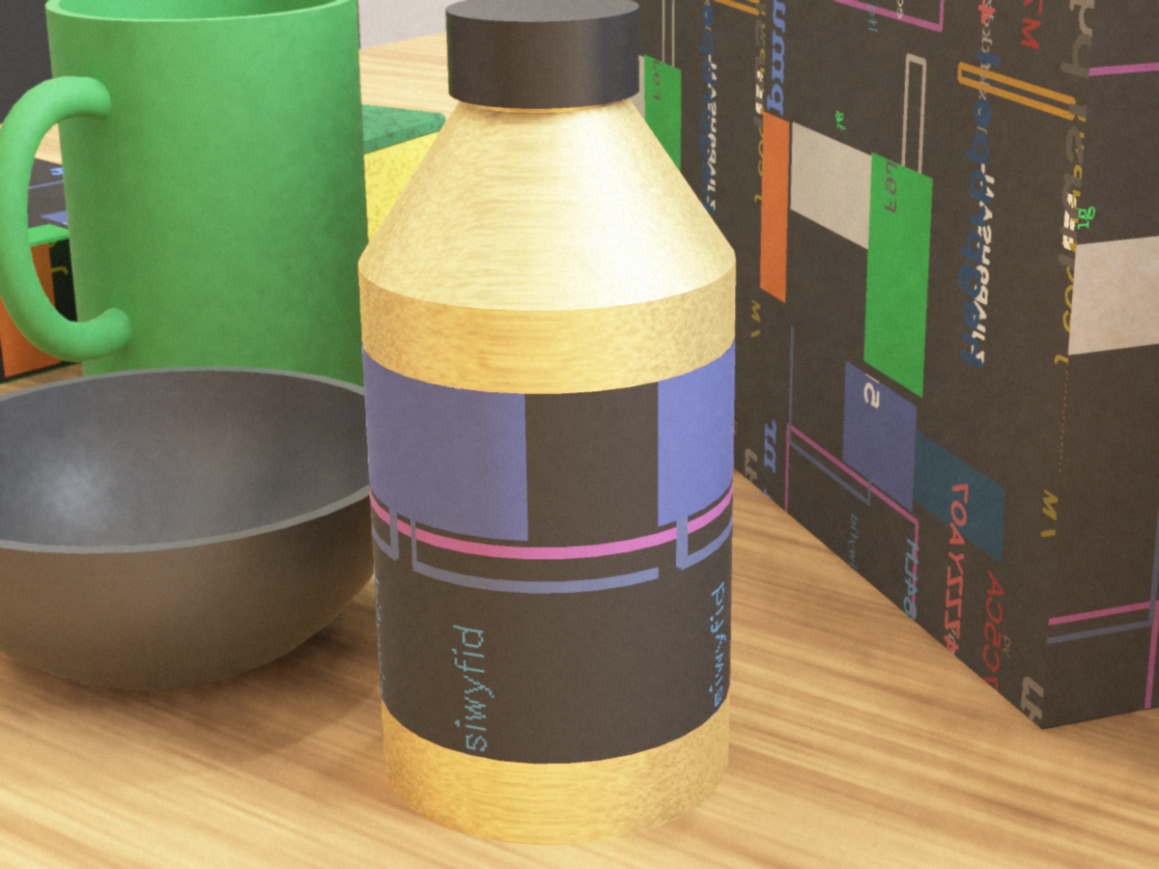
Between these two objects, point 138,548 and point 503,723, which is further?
point 138,548

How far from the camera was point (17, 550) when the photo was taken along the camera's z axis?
342 millimetres

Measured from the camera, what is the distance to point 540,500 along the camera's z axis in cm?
30.7

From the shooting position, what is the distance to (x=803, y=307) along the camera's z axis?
1.429 ft

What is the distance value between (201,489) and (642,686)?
0.481 ft

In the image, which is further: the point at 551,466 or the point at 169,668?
the point at 169,668

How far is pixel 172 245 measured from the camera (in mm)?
503

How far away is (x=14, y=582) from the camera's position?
1.136ft

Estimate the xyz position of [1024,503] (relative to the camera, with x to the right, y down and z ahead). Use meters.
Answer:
(0.079, 0.012, 0.357)

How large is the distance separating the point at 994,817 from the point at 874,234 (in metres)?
0.12

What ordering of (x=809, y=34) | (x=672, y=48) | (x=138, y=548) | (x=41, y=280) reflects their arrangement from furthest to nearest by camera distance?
(x=41, y=280)
(x=672, y=48)
(x=809, y=34)
(x=138, y=548)

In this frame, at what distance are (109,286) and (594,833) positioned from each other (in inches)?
9.65

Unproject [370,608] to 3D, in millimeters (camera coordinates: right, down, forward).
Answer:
(-43, 36, 414)

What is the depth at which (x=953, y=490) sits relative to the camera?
381mm

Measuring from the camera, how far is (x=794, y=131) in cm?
42.9

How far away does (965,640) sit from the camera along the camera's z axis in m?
0.38

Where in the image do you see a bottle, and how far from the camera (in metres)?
(551,446), 0.304 metres

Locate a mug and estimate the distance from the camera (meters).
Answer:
(197, 185), 0.497 meters

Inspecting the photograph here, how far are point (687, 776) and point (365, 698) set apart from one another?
0.237 ft
